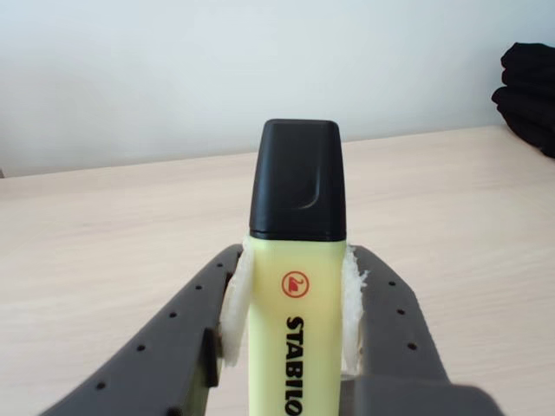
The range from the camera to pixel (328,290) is 10.7 cm.
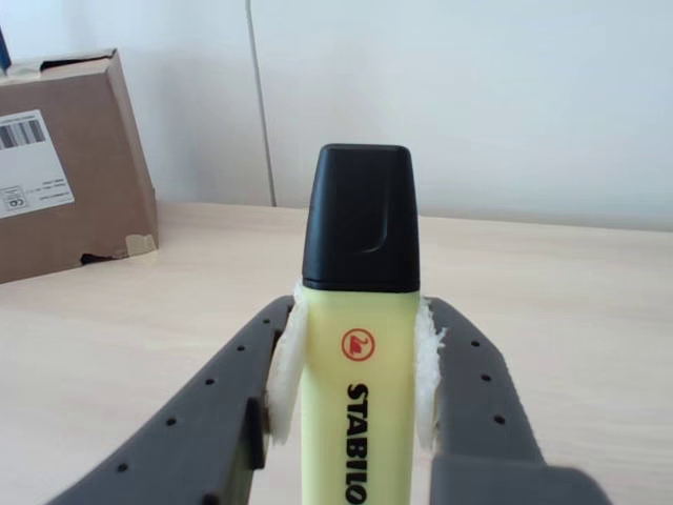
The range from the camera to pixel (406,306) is 10.7 cm.
